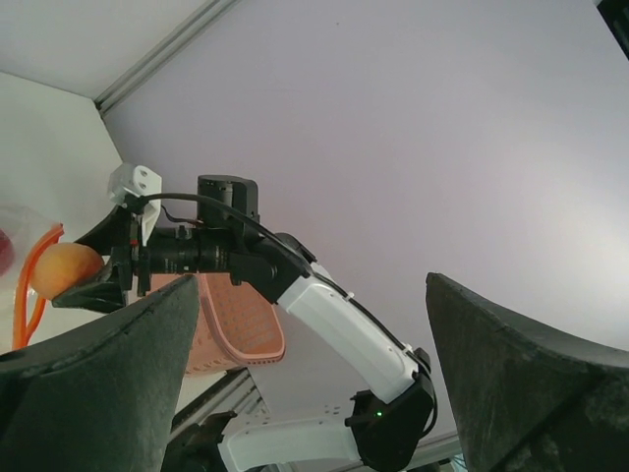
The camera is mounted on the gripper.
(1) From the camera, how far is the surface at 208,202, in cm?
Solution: The surface at 208,202 has a depth from the camera of 43.3 centimeters.
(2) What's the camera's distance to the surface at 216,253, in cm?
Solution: Relative to the camera, the surface at 216,253 sits at a depth of 44.8 centimeters.
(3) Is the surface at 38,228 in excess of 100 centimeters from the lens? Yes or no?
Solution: No
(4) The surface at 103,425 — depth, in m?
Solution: The surface at 103,425 is at a depth of 0.083 meters.
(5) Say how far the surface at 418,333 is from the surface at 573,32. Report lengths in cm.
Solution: The 3D distance between the surface at 418,333 and the surface at 573,32 comes to 60.3 centimeters.
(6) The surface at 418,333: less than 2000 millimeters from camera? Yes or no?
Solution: Yes
